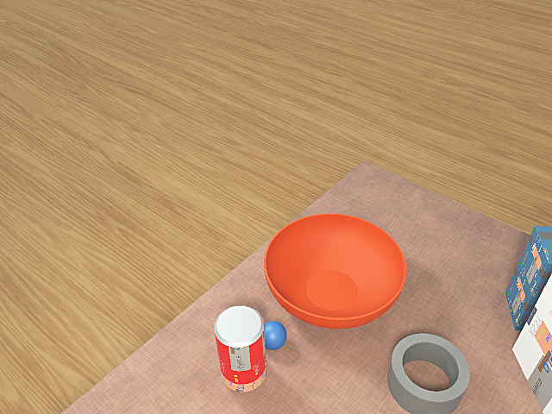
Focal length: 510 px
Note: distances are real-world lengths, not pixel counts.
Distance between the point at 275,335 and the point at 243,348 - 11.1 cm
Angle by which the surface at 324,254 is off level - 29 deg
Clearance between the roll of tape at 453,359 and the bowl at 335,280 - 4.6 cm
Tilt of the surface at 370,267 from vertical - 59 deg
